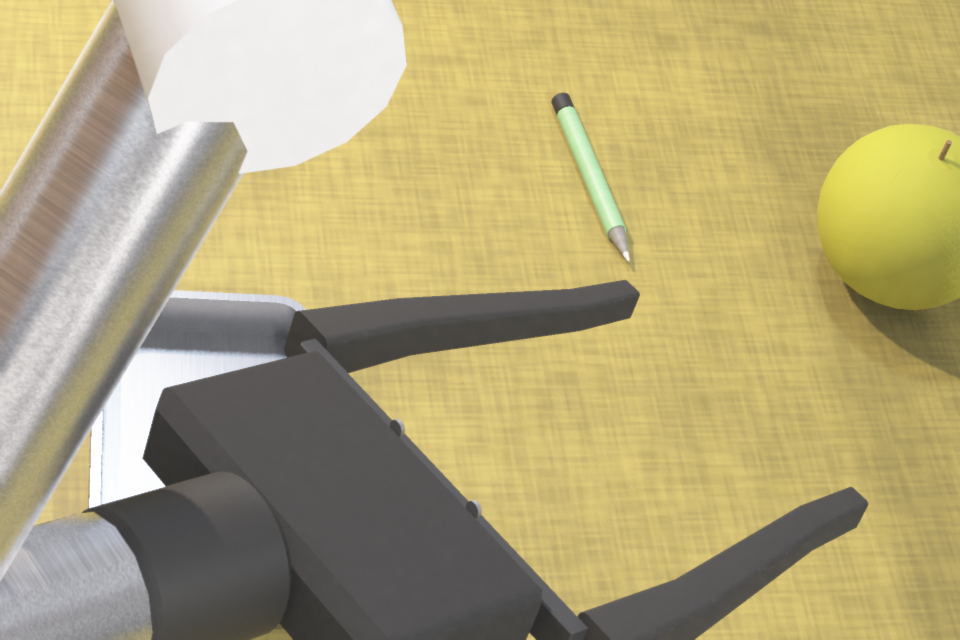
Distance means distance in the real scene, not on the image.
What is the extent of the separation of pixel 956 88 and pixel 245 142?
2.265ft

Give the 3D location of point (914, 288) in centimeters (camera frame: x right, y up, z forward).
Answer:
(18.5, 1.3, 93.8)

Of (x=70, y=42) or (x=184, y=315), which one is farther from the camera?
(x=70, y=42)

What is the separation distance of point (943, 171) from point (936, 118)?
0.139 metres

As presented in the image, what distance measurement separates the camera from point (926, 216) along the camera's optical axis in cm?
92.4

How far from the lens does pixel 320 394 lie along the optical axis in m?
0.588

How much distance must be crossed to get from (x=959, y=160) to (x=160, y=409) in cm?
47.5

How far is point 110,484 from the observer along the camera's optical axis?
2.769 feet

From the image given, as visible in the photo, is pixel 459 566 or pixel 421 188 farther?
pixel 421 188

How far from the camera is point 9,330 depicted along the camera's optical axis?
447 millimetres

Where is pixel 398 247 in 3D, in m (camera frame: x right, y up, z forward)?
(-0.035, 0.031, 0.950)

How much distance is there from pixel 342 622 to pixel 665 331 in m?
0.441

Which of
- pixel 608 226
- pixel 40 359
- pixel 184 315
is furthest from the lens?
pixel 608 226

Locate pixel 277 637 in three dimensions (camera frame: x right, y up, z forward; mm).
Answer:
(-75, -118, 819)

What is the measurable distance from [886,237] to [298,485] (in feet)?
1.439

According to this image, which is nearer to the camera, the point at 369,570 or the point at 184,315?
the point at 369,570

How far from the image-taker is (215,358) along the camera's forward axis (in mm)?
891

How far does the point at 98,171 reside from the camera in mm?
443

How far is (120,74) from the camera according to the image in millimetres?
443

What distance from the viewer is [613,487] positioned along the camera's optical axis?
89.0cm

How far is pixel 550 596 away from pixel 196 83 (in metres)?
0.187

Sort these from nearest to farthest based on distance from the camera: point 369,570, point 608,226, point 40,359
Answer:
point 40,359
point 369,570
point 608,226

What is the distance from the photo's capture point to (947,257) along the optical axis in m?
0.928
